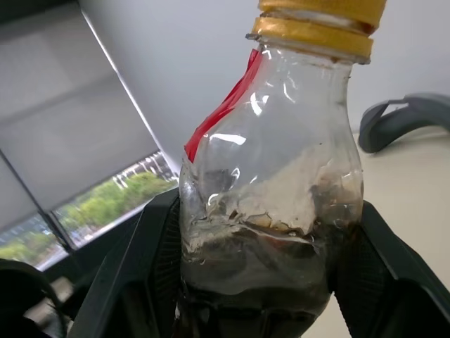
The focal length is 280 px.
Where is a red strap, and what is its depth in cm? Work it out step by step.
Pixel: (241, 87)
Edges: (187, 156), (261, 53)
Size in the image = √((261 - 187)² + (156 - 53)²) = 127 px
Real size ≈ 3.2 cm
Depth = focal length × real size / size in the image = 280 × 3.2 / 127 = 7.1 cm
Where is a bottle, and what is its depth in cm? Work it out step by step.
Pixel: (236, 264)
Edges: (185, 157), (362, 176)
Size in the image = √((362 - 185)² + (176 - 157)²) = 178 px
Real size ≈ 4.6 cm
Depth = focal length × real size / size in the image = 280 × 4.6 / 178 = 7.2 cm
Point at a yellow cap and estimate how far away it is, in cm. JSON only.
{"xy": [280, 20], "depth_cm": 6.0}
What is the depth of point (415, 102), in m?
0.43
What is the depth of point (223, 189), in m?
0.07
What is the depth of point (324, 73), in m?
0.06
